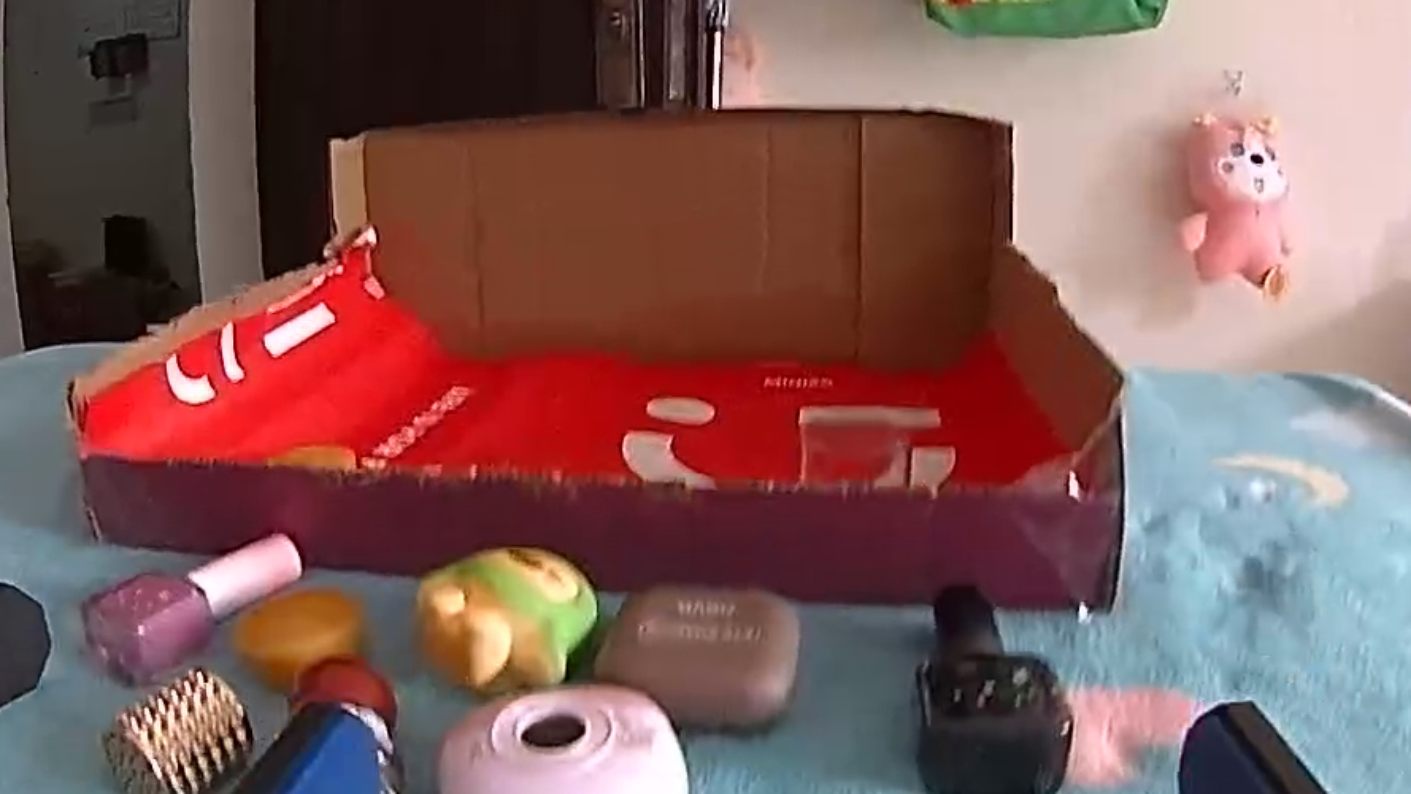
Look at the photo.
With the camera turned upside down around its lens axis, which side of the studded gold cylinder at pixel (180, 740) would the black bottle at pixel (989, 713) be on, left or right? left
A person stands across from the camera looking straight at it. To that person, is the green-yellow toy at pixel (508, 613) on the right or left side of the studded gold cylinder at pixel (180, 740)? left
